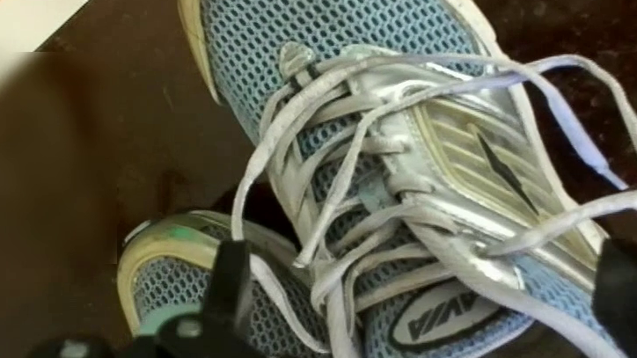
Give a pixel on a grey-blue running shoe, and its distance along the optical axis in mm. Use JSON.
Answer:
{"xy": [338, 5], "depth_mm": 233}

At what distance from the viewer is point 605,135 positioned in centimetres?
26.4

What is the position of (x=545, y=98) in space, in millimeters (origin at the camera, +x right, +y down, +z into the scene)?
(93, -33, 268)

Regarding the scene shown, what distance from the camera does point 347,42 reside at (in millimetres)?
234

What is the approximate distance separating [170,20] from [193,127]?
0.180ft

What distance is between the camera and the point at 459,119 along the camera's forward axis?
0.227m

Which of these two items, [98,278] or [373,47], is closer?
[373,47]

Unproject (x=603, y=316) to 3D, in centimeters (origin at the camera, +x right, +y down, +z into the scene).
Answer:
(6.9, 3.3, 15.8)

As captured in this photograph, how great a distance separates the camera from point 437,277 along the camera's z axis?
0.197 meters

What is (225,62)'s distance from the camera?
0.253m

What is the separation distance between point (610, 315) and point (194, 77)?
23.3 cm

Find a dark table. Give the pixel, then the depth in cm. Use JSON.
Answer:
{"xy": [3, 238], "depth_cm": 39.3}

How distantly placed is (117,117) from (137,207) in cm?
5.0

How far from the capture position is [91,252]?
0.372m

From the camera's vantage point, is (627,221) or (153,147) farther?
(153,147)

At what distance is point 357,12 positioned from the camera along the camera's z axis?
0.761ft

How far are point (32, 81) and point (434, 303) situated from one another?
27.4cm

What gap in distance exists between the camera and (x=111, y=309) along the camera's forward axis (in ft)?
1.230

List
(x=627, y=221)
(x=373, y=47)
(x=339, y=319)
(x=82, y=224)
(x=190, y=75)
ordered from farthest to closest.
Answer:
(x=82, y=224) > (x=190, y=75) > (x=627, y=221) > (x=373, y=47) > (x=339, y=319)
